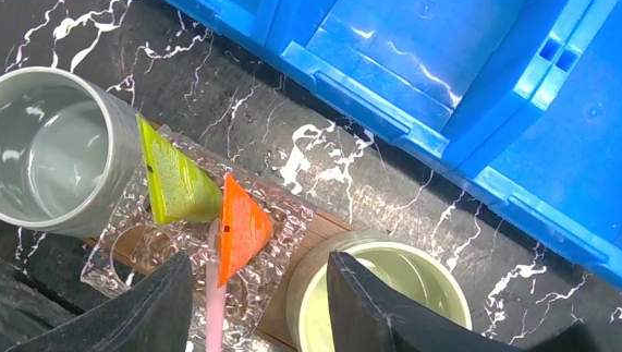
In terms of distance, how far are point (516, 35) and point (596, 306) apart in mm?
211

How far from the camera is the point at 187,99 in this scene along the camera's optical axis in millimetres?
373

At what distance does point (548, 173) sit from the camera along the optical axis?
379 mm

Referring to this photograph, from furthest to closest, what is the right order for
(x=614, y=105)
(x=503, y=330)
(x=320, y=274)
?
(x=614, y=105)
(x=503, y=330)
(x=320, y=274)

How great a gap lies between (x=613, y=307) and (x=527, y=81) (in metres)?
0.213

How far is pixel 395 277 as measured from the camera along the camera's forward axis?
11.02 inches

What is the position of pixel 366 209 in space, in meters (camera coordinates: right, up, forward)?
(0.042, -0.026, 0.370)

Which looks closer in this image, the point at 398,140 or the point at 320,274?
the point at 320,274

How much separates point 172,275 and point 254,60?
290mm

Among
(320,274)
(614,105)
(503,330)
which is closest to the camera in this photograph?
(320,274)

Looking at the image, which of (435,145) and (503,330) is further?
(503,330)

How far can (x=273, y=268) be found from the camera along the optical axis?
0.837ft

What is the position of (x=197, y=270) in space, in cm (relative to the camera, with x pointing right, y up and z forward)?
(-6.3, -5.2, 25.4)

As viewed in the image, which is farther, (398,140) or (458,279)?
(458,279)

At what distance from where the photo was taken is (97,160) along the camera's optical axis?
0.335 metres

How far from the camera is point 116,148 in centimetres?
25.3

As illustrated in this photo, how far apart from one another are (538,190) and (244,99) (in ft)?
0.778

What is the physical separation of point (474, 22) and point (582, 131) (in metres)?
0.119

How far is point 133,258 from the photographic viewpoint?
25.3 centimetres

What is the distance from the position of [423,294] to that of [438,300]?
0.011 metres

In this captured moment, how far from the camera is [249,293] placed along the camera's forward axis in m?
0.252

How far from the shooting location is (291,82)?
380 mm

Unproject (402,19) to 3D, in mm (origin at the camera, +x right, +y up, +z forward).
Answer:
(71, 124, 390)
